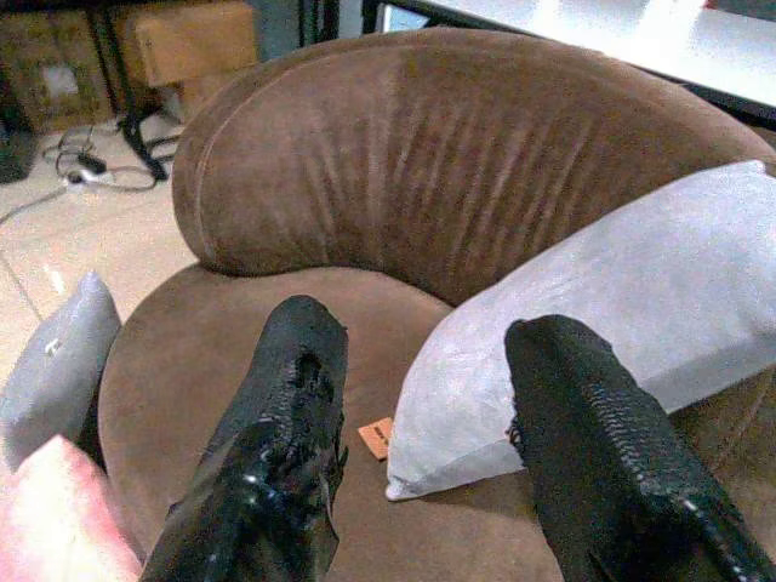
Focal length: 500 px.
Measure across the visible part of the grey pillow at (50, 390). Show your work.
Physical span ≈ 28.9 cm
Edge pixels: (25, 457), (95, 272)
Apparent span = √((95 - 25)² + (457 - 272)²) = 198 px
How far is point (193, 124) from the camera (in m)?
0.708
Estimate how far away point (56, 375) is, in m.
0.626
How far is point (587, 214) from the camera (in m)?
0.614
